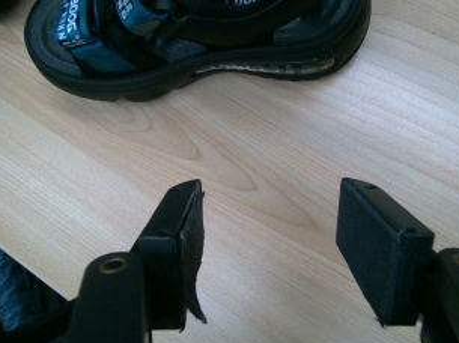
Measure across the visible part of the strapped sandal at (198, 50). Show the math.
Physical size ≈ 17.9 cm
Opposite edges: (29, 50), (355, 50)
Apparent size = 355 - 29 = 326 px
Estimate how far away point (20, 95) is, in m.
0.221
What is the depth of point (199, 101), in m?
0.202
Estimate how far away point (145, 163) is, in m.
0.203
